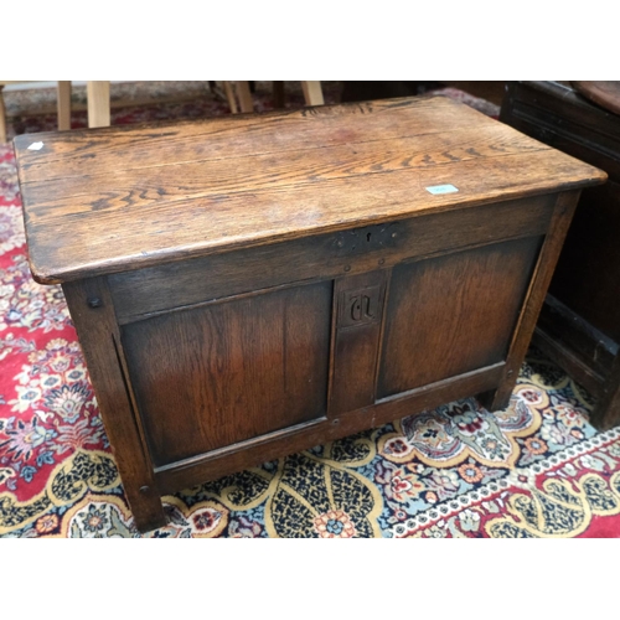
the oak blanket box z distance from camera (inches): 42.9
the wooden chest leg seen at (114, 397) distance to camera (inches): 42.5
lens-to-table leg seen at (63, 106) distance (inches): 88.6
depth of the right front panel seen at (453, 314) (inches): 49.5
